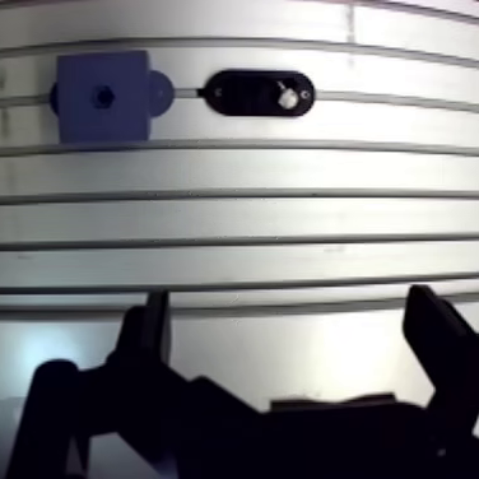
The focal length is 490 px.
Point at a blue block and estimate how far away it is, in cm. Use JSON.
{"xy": [102, 97], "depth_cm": 38.9}
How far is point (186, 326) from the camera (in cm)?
52.1
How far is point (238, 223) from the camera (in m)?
0.495
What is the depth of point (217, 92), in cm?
44.2
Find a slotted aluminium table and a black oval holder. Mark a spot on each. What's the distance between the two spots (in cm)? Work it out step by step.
Slotted aluminium table: at (241, 217), depth ≈ 49.4 cm
Black oval holder: at (260, 93), depth ≈ 44.3 cm
Gap across the image ≈ 11.5 cm
Depth gap = 49.4 - 44.3 = 5.1 cm
Distance = sqrt(gap across the image^2 + depth gap^2) = sqrt(11.5^2 + 5.1^2) = 12.6 cm
